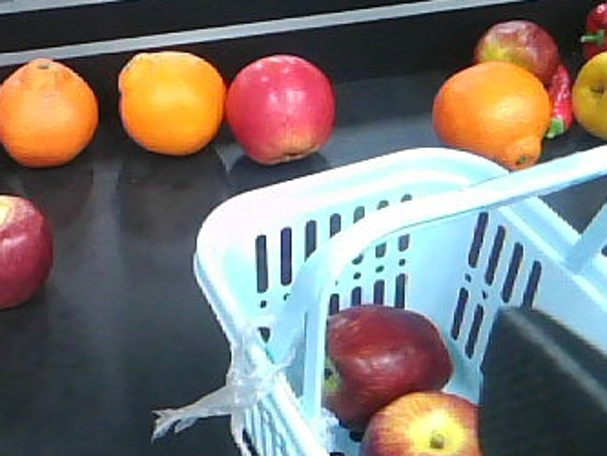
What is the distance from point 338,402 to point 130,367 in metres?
0.153

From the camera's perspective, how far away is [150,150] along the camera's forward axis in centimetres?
78.8

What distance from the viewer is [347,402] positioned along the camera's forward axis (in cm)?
54.5

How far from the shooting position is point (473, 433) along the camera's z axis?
50.5 centimetres

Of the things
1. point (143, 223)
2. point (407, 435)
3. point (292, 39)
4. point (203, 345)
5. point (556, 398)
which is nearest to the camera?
point (556, 398)

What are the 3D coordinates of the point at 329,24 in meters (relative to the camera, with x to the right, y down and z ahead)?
(0.025, -0.193, 0.853)

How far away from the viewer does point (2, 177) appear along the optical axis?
2.528 ft

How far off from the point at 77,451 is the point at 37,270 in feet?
0.454

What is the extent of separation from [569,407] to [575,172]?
30.0cm

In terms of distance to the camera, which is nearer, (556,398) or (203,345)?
(556,398)

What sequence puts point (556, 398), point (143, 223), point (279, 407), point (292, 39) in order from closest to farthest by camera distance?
point (556, 398) → point (279, 407) → point (143, 223) → point (292, 39)

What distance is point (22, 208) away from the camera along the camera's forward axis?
25.14 inches

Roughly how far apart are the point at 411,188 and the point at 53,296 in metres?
0.280

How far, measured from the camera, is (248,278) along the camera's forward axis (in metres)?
0.543

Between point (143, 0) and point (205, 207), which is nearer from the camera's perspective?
point (205, 207)

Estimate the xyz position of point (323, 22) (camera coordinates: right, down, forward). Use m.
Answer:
(0.020, -0.195, 0.855)

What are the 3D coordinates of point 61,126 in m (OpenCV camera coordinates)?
(-0.204, -0.085, 0.744)

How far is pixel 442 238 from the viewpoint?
22.98 inches

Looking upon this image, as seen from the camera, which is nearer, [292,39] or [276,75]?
[276,75]

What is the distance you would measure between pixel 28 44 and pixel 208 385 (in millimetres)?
453

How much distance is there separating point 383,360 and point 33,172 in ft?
1.285

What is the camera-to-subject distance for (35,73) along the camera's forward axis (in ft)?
2.424

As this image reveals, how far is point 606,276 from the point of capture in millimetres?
484
